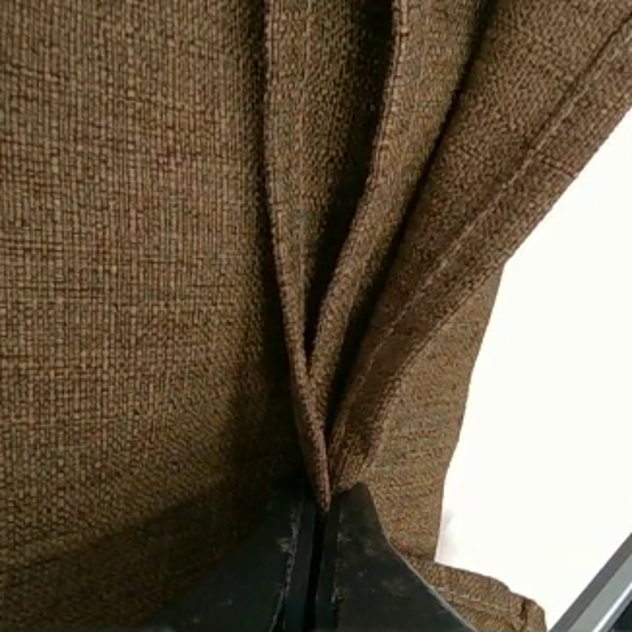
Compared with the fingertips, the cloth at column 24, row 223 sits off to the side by 3.3 cm left.
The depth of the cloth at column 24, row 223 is 8.9 cm.
